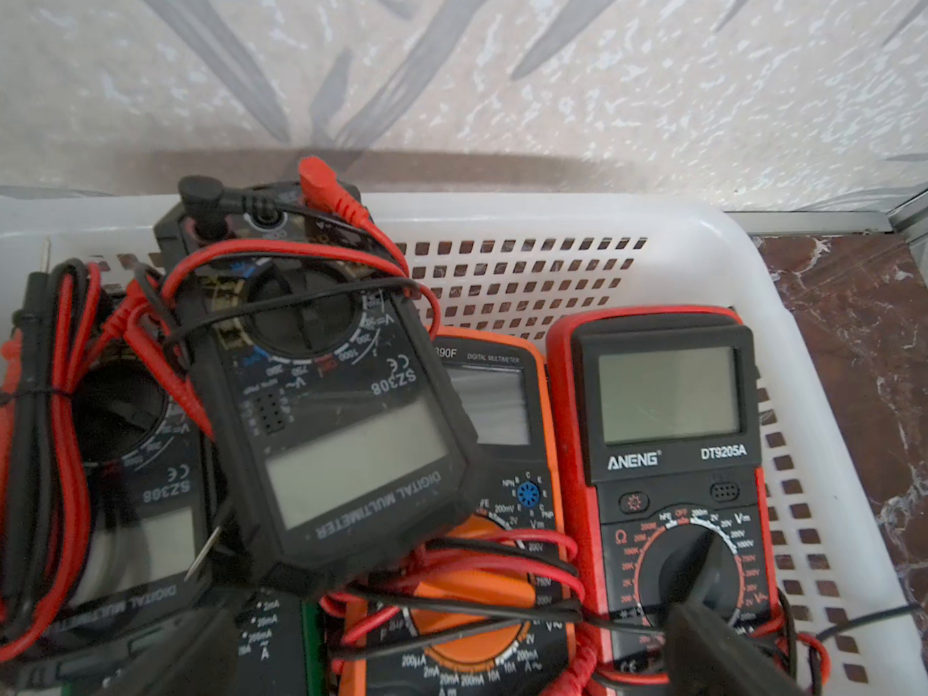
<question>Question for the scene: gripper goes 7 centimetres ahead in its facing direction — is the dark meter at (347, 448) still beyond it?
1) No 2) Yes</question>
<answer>1</answer>
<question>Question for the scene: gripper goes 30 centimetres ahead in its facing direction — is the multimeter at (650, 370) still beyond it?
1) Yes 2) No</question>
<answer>2</answer>
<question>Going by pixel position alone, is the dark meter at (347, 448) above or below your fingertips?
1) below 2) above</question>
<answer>2</answer>
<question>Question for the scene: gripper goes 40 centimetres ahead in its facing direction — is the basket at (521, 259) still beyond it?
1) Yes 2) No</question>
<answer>2</answer>
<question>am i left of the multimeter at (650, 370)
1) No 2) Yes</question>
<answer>2</answer>
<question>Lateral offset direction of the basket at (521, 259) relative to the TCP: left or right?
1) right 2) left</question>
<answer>1</answer>
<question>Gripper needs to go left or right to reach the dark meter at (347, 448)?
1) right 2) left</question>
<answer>2</answer>
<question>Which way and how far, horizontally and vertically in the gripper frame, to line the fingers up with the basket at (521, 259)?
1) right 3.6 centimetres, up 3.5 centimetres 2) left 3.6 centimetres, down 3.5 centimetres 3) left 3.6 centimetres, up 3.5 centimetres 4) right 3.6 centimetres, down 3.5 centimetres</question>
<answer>1</answer>
